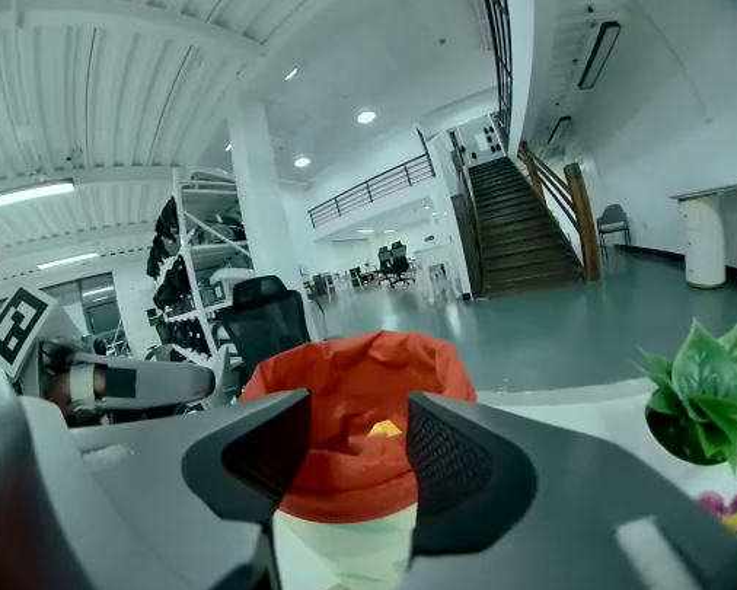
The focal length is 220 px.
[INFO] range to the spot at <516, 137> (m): 2.86
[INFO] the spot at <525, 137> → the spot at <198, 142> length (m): 4.59
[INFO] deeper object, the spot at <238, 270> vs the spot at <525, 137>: spot at <525, 137>
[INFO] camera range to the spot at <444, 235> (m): 2.71
